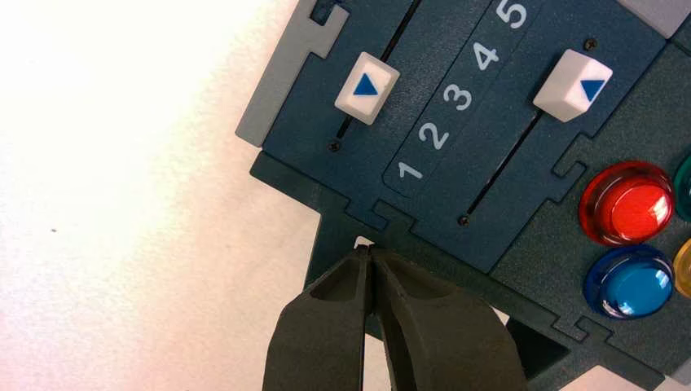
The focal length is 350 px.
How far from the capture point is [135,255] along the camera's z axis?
22.8cm

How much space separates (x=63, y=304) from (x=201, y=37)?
0.203m

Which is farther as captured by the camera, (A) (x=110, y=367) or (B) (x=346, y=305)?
(A) (x=110, y=367)

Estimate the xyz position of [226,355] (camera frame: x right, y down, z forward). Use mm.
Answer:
(-85, 114, 252)

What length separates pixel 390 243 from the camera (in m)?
0.139

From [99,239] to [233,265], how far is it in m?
0.087

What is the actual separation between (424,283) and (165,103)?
180 millimetres

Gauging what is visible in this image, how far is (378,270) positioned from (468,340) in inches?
1.78

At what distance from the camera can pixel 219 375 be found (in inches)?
10.15

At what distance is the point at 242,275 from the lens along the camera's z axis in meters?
0.233

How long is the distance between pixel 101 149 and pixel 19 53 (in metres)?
0.063

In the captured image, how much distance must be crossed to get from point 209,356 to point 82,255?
0.359ft

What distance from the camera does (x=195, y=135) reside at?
206 mm

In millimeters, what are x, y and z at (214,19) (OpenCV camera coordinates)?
(-70, -95, 188)

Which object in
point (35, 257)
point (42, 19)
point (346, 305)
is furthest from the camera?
point (35, 257)

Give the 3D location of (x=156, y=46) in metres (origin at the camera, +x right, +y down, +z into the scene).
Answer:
(-0.103, -0.082, 0.192)

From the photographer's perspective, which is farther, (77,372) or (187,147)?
(77,372)

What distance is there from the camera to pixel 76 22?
18.8 centimetres

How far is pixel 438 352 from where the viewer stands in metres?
0.070

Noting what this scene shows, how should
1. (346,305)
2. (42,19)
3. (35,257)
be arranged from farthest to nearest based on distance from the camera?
(35,257) → (42,19) → (346,305)

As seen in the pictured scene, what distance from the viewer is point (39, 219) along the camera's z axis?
0.724 ft

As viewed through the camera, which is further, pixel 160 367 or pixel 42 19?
pixel 160 367

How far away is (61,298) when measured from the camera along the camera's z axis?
23.8 centimetres
